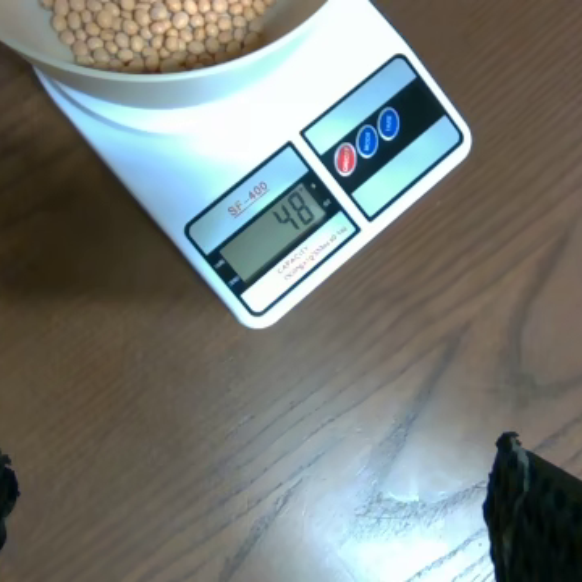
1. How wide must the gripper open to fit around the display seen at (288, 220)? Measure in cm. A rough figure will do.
2cm
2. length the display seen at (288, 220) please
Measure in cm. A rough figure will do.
5cm
